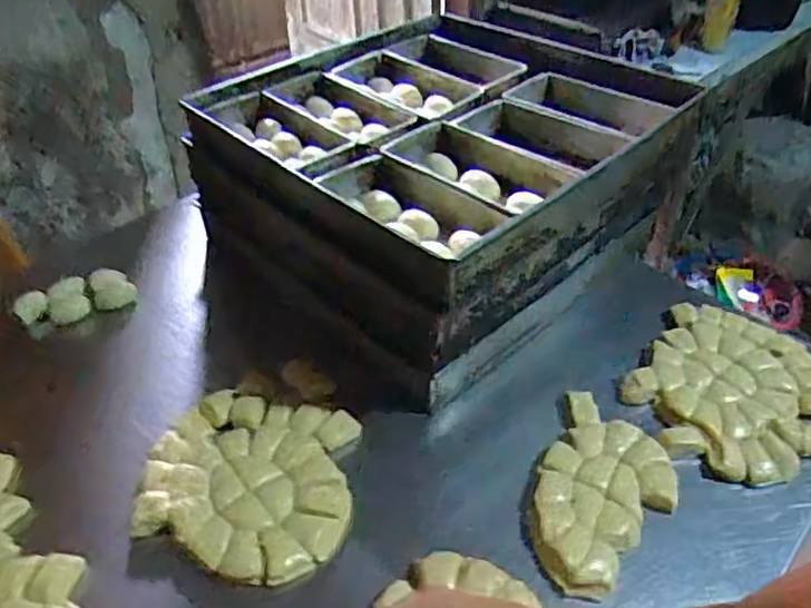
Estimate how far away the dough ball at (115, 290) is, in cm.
84.6
